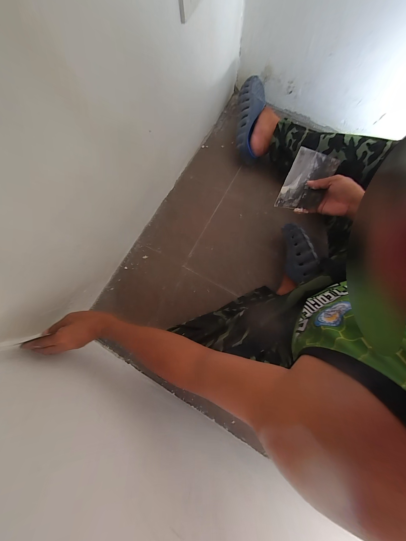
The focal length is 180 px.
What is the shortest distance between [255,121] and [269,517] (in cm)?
98.2

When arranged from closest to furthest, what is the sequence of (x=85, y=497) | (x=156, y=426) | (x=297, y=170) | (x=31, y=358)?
1. (x=85, y=497)
2. (x=31, y=358)
3. (x=156, y=426)
4. (x=297, y=170)

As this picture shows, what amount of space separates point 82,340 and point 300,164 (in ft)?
2.202

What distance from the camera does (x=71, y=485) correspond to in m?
0.276

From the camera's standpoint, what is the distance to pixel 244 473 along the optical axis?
1.347 ft

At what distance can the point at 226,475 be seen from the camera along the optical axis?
1.283 feet

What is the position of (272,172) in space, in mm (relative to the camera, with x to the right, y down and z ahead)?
(241, -339, 635)

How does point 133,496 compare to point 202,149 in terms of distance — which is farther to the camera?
point 202,149

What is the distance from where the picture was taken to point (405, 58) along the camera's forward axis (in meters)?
0.495

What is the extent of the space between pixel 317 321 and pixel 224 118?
835 mm

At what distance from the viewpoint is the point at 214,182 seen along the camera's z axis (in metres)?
0.693

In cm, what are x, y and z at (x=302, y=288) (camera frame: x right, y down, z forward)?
(23.2, 4.2, 42.8)

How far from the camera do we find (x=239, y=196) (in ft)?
2.134

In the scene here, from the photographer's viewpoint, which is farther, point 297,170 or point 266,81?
point 266,81

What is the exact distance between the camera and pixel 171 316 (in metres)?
0.587

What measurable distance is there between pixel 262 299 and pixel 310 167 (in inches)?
14.34

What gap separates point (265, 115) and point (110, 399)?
922mm

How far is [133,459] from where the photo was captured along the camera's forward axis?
35.1 centimetres

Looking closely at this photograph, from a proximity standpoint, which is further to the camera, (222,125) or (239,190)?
(222,125)

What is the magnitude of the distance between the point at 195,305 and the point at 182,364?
0.859 ft

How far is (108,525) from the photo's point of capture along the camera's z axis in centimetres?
25.5

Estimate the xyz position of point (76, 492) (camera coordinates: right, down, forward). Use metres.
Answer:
(-0.186, 0.328, 0.272)

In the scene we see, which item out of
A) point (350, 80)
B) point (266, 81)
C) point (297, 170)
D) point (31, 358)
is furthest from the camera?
point (266, 81)
